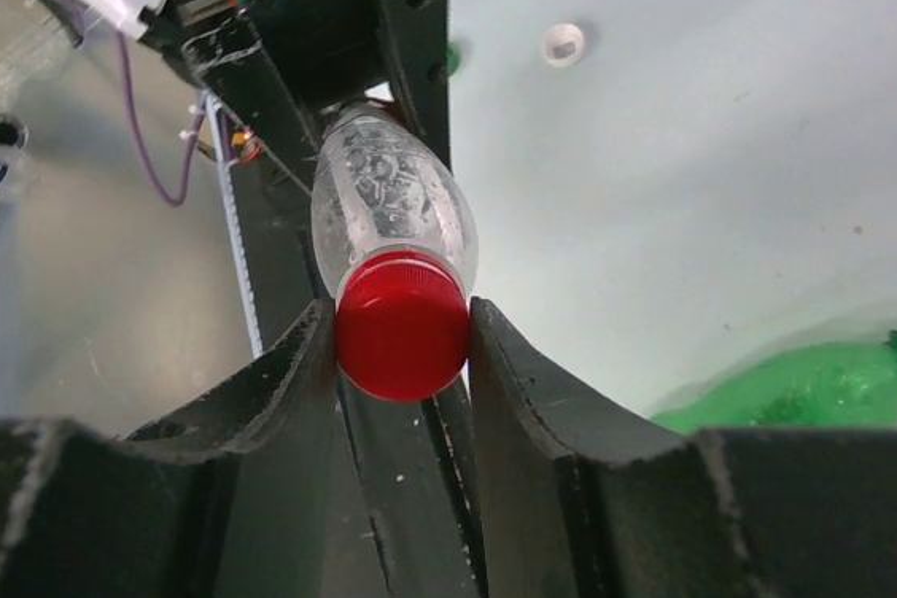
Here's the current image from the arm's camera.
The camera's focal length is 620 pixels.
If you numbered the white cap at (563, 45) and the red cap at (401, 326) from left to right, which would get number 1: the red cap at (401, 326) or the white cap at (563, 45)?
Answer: the red cap
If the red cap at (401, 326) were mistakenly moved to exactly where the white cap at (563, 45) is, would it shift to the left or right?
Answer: right
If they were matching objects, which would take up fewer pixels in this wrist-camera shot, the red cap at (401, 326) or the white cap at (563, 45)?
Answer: the white cap
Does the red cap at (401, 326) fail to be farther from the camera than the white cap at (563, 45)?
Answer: yes
